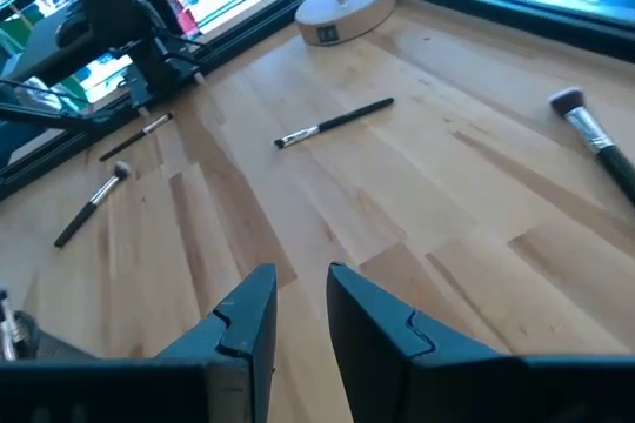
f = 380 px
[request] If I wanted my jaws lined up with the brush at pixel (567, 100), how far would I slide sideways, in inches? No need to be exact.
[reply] Looks like 8 inches to the right.
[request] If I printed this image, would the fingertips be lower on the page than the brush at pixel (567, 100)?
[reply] Yes.
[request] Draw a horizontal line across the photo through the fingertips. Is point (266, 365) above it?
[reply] No.
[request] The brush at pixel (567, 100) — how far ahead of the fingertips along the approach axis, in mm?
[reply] 206 millimetres.
